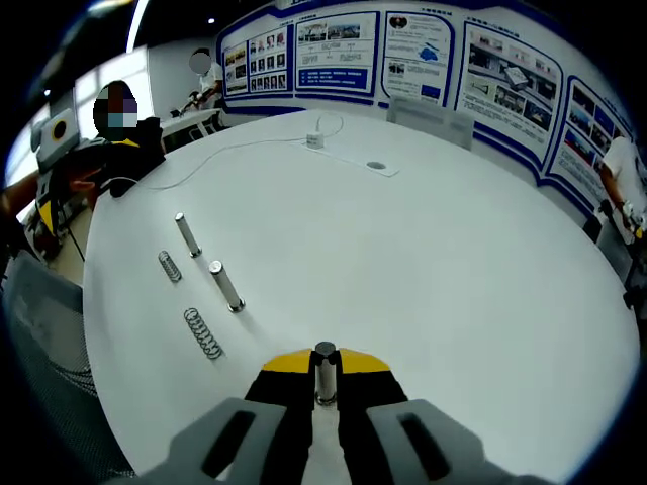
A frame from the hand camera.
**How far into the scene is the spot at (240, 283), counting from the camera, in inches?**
8.0 in.

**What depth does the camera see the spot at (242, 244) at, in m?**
0.244 m.

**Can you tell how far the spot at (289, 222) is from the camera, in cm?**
27.4 cm.

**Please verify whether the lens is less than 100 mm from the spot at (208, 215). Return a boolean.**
False

